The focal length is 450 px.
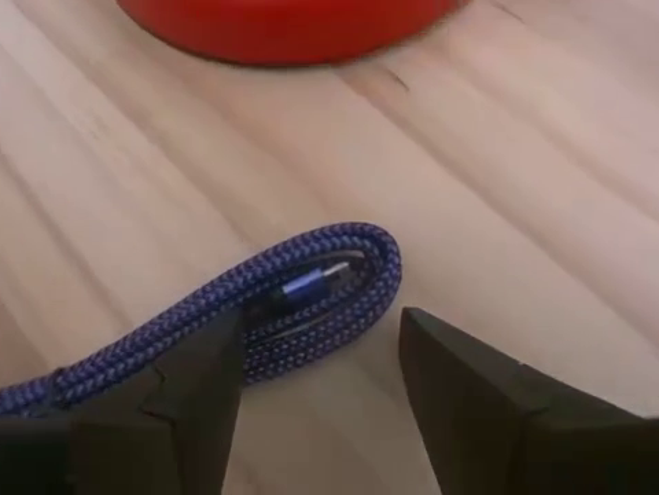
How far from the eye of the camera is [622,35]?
140mm

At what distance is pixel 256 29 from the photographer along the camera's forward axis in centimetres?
12.3

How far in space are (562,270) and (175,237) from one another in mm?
101

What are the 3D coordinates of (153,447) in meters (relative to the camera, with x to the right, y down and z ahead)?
(-0.020, 0.023, 0.048)

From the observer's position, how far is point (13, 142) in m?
0.127

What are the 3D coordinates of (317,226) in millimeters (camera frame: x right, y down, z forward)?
(-3, -6, 120)

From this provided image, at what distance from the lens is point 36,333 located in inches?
4.31

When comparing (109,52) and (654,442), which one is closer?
(654,442)

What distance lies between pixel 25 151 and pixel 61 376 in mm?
72

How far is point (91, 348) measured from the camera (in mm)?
109

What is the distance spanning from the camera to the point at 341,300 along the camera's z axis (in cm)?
10.6

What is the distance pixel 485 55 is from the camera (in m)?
0.137

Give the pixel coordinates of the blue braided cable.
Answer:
(261, 310)

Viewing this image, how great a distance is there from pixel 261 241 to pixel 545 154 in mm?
81

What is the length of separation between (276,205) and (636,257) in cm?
9.3

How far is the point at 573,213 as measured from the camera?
123 millimetres

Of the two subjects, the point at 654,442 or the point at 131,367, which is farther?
the point at 131,367

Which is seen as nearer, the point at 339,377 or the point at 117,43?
the point at 339,377
